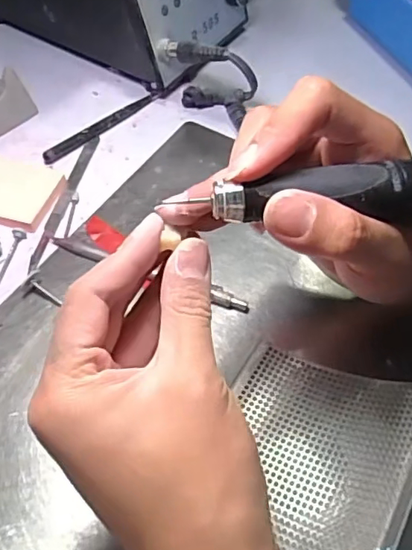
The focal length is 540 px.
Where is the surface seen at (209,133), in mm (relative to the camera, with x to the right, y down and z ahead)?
(3, -118, 439)

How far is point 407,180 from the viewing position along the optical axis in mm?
206

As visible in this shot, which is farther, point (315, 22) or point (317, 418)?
point (315, 22)

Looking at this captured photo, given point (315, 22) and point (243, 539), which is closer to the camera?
point (243, 539)

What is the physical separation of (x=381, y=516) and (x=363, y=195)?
13.2cm

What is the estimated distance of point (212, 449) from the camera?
18.4 cm

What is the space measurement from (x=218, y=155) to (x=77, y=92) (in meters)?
0.149

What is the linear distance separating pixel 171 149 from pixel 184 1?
13.3 cm

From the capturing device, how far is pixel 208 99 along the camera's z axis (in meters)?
0.449

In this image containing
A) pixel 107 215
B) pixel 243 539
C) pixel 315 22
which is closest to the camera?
pixel 243 539

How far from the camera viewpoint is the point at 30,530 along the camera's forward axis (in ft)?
0.879

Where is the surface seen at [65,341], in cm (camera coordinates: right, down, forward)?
(-4.9, 2.3, 19.2)

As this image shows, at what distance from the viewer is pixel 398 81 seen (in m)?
0.504

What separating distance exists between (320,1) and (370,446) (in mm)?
495

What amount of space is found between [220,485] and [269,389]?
124mm

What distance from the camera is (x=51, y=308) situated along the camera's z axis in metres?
0.338

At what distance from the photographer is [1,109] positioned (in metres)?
0.428

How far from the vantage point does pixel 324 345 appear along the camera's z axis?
33.3 centimetres

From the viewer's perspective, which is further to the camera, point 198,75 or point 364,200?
point 198,75

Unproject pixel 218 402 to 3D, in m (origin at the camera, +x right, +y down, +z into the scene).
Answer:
(0.004, 0.044, 0.190)

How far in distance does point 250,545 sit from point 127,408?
5.8 cm

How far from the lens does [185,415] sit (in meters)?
0.186

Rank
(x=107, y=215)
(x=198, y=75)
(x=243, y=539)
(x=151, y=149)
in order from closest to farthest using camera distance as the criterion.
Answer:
1. (x=243, y=539)
2. (x=107, y=215)
3. (x=151, y=149)
4. (x=198, y=75)
